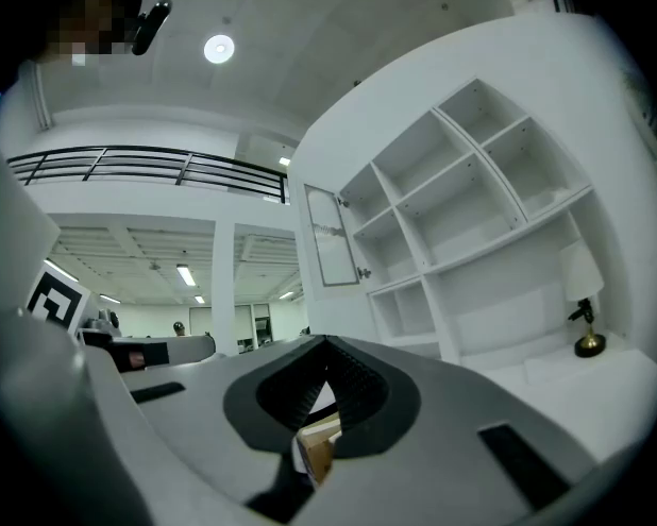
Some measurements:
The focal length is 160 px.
The depth gap between the surface at x=339, y=130 and the farther surface at x=212, y=247 is 3.2 feet.
In this image, the depth of the surface at x=467, y=321 is roughly 1.9 feet.
The distance between the lens and the surface at x=327, y=135 is 5.3 feet.
The surface at x=384, y=294 has a depth from the camera of 2.8 feet.
Out of the surface at x=181, y=258 and the surface at x=220, y=245, the one further from the camera is the surface at x=181, y=258.
